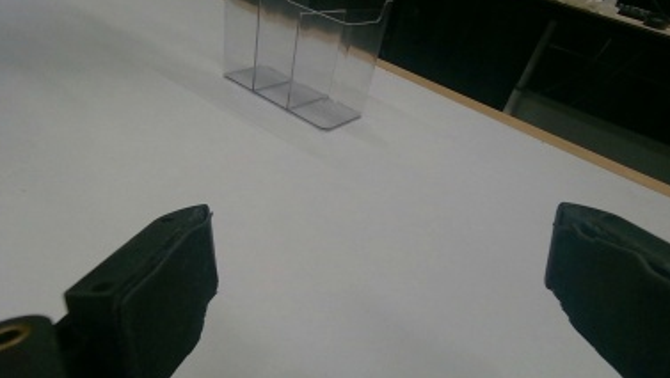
<question>Say the depth of the organizer. I need it in millimetres. A rough figure will do.</question>
<answer>295 millimetres</answer>
<question>Distance from camera to the point at (22,165): does it exceed 400 millimetres?</question>
<answer>Nope</answer>
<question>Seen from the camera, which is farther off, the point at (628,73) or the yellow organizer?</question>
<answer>No yellow organizer in this image</answer>
